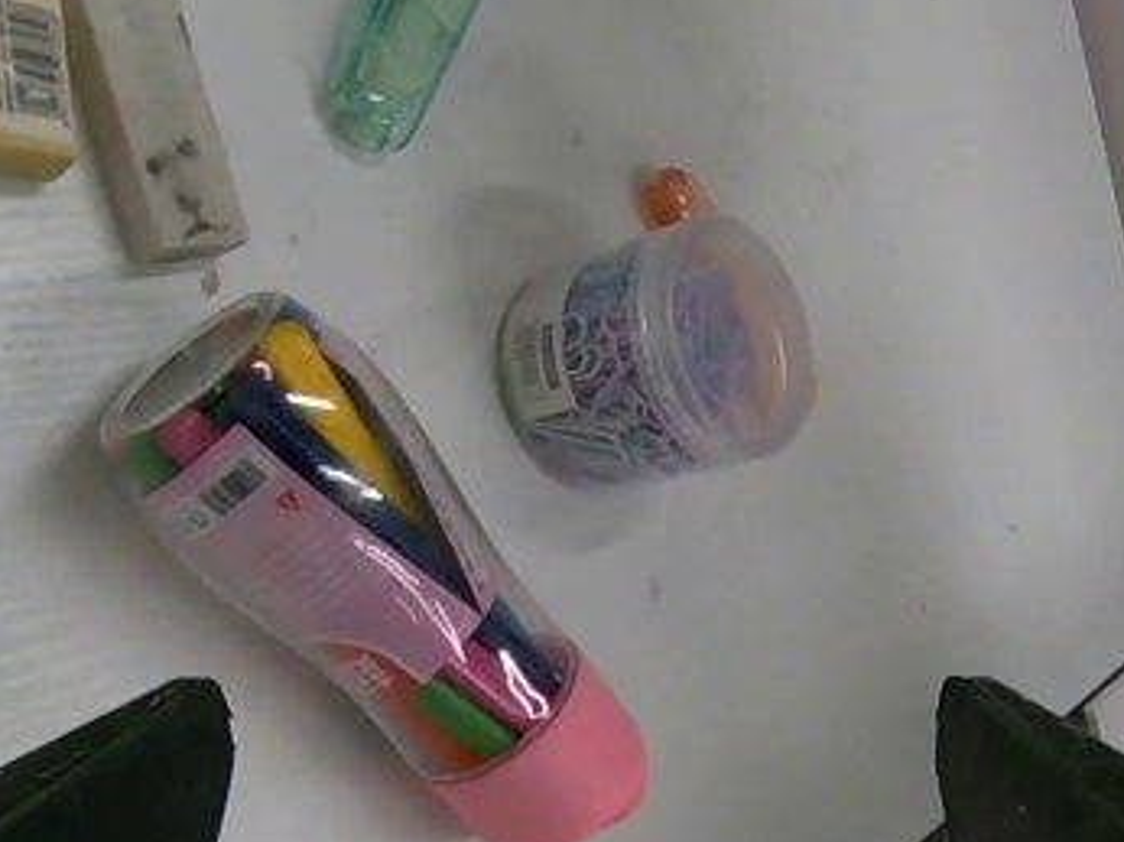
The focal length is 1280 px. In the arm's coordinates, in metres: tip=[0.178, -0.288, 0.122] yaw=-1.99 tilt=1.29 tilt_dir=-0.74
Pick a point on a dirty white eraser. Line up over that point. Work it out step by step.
Dirty white eraser: pixel (147, 121)
Going straight down, the gripper lands at: (105, 771)
Offset right in the image ≈ -0.013 m (measured parallel to the ground, though from here the point appears right of the landing spot)
Offset up in the image ≈ 0.118 m
Image right, in the arm's axes = (cos(yaw), sin(yaw)) = (cos(-1.99), sin(-1.99)) = (-0.407, -0.913)
Image up, in the arm's axes = (-sin(yaw), cos(yaw)) = (0.913, -0.407)
Move = offset right × image right + offset up × image up = -0.013 × (-0.407, -0.913) + 0.118 × (0.913, -0.407) = (0.113, -0.036) m
Goal = tip + move = (0.178, -0.288) + (0.113, -0.036) = (0.291, -0.324) m
Length of the move = √(0.113² + (-0.036)²) = 0.119 m
Lined up before moving (within 0.02 m)? 0.119 ≥ 0.02, so no
